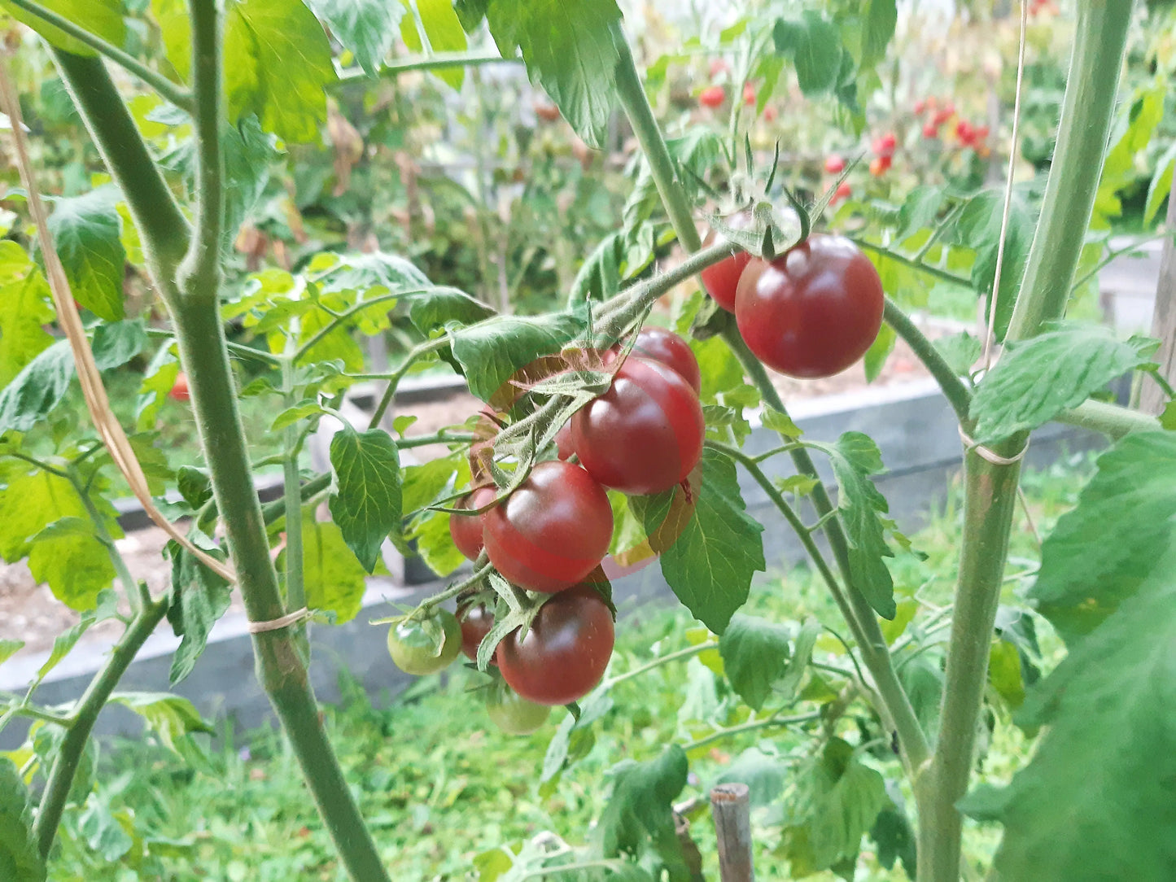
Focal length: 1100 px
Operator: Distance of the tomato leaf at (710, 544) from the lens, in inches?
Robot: 9.9 inches
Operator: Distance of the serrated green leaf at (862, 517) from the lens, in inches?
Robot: 10.8 inches
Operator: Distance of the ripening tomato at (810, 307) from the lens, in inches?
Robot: 9.3 inches
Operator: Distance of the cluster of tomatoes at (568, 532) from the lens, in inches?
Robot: 8.5 inches
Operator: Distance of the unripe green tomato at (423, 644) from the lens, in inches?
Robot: 10.8 inches
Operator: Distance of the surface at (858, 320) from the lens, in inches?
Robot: 9.5 inches
